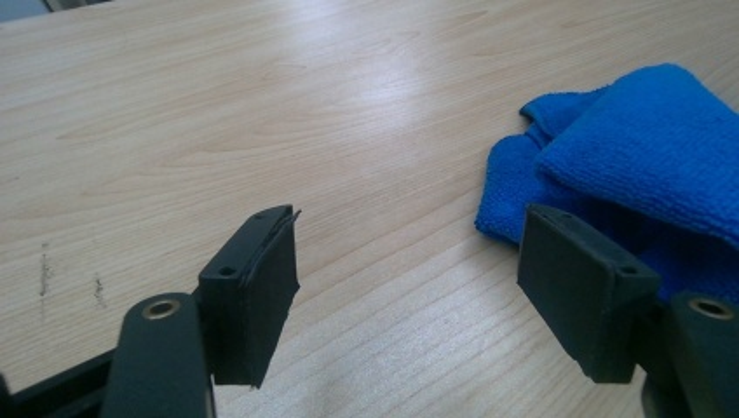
closer to camera: point x=637, y=242 or point x=583, y=223?
Answer:
point x=583, y=223
Let me know the depth of point x=288, y=262. (Unit: mm)
Answer:
95mm
does point x=366, y=258 exceed 100mm in distance from the camera
Answer:
yes
Checking: how far is point x=637, y=242 from point x=117, y=309 (mm)?
Answer:
216mm
What is the depth value of point x=117, y=309 (mm)?
Answer:
156mm
What's the range from the camera to point x=180, y=286 (mm)?
Answer:
163mm
